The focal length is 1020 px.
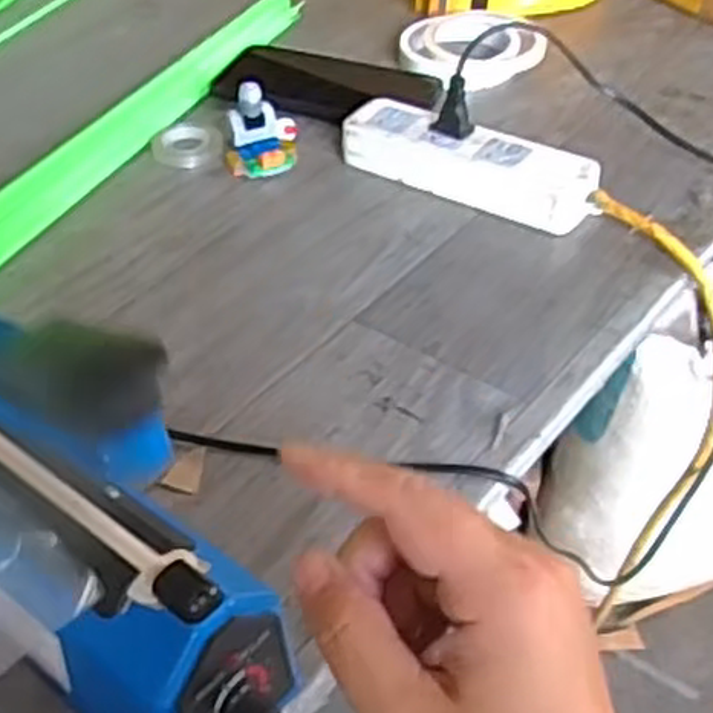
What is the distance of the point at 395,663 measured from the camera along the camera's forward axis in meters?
0.26

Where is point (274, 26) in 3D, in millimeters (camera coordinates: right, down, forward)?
(-69, -268, 855)

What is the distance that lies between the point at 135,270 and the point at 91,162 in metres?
0.13

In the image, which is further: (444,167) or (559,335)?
(444,167)

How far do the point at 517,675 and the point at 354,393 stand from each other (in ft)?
1.01

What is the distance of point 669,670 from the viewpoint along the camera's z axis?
131.5 centimetres

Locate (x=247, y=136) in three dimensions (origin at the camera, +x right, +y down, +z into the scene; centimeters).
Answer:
(-7.7, -15.1, 71.5)

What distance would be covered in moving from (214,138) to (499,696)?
22.19 inches

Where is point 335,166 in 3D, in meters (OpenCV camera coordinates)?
(-0.016, -0.131, 0.720)

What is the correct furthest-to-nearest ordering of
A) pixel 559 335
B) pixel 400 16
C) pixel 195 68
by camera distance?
pixel 400 16 > pixel 195 68 > pixel 559 335

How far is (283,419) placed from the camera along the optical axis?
1.773 feet

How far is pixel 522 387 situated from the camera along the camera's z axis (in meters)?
0.56

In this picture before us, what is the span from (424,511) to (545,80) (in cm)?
59.7

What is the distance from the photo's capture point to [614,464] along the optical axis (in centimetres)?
120.9

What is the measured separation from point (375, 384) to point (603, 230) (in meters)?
0.20

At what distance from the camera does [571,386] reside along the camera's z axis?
55.8 cm

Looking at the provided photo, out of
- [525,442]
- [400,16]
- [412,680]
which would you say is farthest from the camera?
[400,16]

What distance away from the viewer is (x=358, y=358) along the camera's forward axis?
568 mm

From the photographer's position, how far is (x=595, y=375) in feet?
1.86

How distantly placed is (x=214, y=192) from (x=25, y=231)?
129 millimetres

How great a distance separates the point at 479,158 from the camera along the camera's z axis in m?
0.68

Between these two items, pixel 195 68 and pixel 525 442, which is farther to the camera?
pixel 195 68

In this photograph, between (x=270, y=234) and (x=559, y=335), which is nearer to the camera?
(x=559, y=335)
